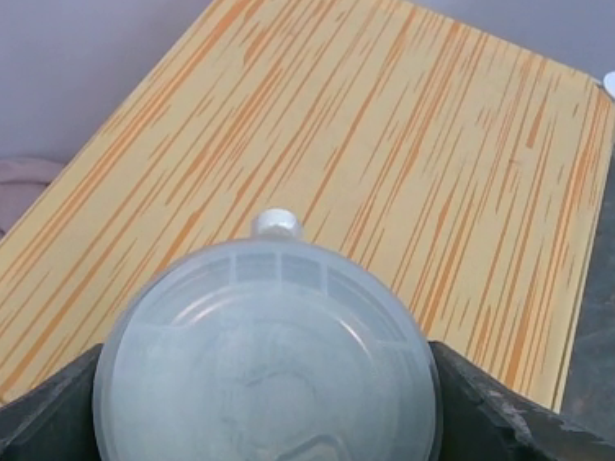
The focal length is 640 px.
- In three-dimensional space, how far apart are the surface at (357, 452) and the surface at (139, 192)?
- Around 28.4 centimeters.
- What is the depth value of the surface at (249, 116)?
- The depth is 41.5 centimeters.
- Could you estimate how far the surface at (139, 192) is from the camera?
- 37.0 centimeters.
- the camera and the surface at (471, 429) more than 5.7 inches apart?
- no
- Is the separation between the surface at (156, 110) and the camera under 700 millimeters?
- yes
